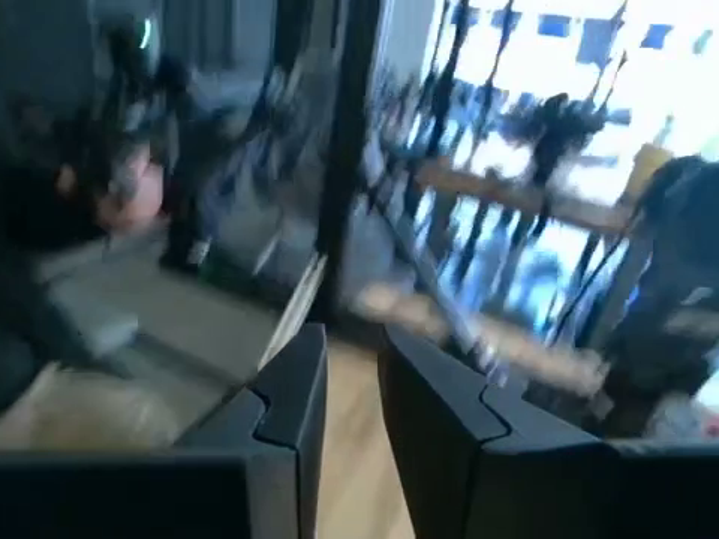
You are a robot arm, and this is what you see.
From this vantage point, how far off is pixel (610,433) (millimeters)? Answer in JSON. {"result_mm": 536}
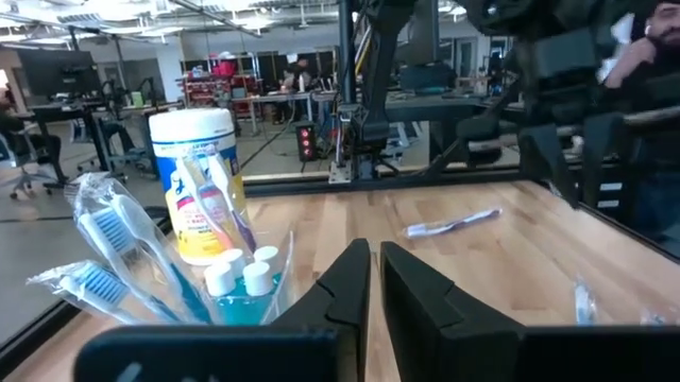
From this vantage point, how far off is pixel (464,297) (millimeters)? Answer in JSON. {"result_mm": 68}
